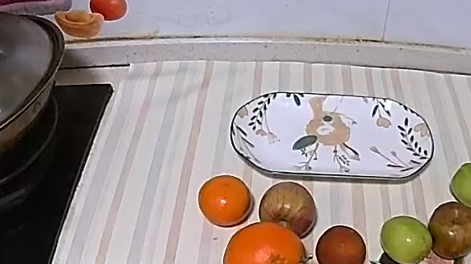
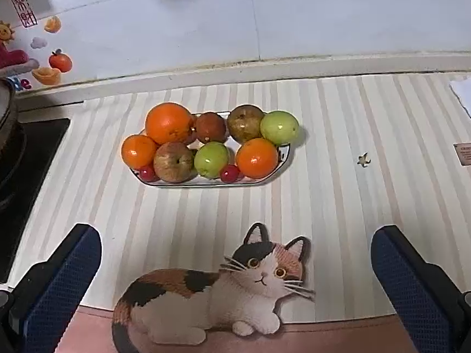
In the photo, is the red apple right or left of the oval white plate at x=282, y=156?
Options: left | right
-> left
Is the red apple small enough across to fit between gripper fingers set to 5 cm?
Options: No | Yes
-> No
